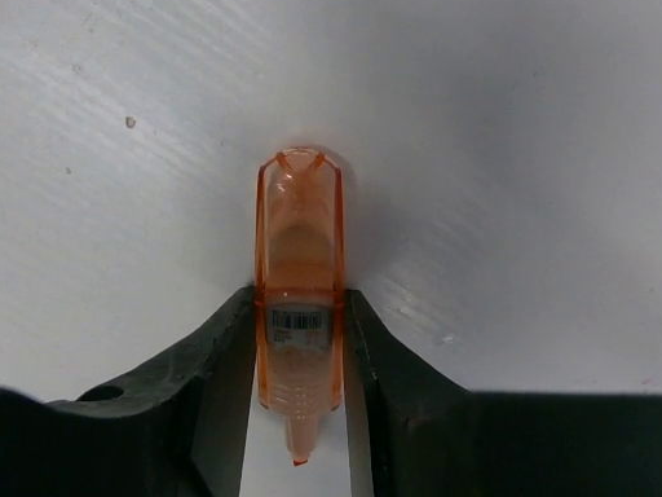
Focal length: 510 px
**Where along the depth axis is the point at column 600, row 385, counting from the camera?**
about 6.5 inches

**Does the point at column 245, row 36 or the point at column 70, row 246 sit farther from the camera?**
the point at column 70, row 246

**how far is it the point at column 92, row 51 to the point at column 600, row 385**
about 6.9 inches

**From where this photo was taken, how far away is the point at column 92, row 51?**
about 4.5 inches

